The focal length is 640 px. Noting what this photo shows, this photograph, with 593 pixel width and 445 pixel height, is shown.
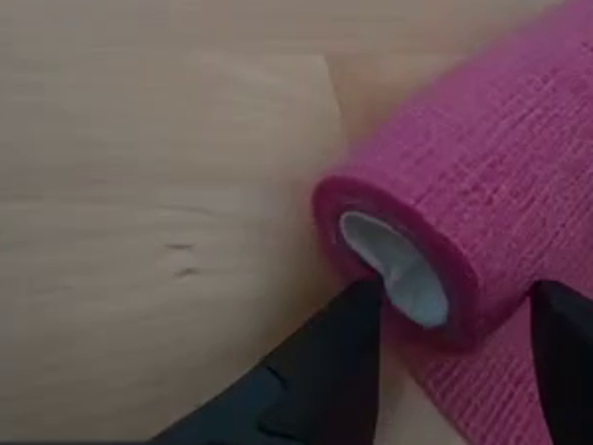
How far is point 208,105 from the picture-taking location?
120 millimetres

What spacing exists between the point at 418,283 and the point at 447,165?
20 mm

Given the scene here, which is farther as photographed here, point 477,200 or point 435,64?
point 435,64

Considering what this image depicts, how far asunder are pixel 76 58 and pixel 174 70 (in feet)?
0.05

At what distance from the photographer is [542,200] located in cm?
10.3

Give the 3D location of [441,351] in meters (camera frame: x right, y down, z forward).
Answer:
(0.027, 0.024, 0.116)

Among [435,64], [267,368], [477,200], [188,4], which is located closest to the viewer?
[267,368]

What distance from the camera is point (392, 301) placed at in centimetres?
11.0

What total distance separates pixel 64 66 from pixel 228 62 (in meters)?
0.03

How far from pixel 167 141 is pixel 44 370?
0.04 metres

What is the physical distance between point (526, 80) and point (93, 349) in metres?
0.09

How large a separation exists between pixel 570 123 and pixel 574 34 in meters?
0.03

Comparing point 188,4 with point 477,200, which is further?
point 188,4

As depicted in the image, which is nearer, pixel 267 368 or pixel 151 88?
pixel 267 368

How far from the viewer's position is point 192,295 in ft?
0.36

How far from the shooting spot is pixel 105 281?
0.344 feet

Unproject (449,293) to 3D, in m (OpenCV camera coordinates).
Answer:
(0.024, 0.011, 0.099)

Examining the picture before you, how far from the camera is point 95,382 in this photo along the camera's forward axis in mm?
100

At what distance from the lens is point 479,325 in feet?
0.33

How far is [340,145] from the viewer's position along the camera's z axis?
130 mm

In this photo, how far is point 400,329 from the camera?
4.56 inches

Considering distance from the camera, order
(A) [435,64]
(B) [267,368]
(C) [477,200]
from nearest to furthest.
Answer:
(B) [267,368], (C) [477,200], (A) [435,64]

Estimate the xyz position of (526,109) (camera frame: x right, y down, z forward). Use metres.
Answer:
(0.041, -0.020, 0.109)
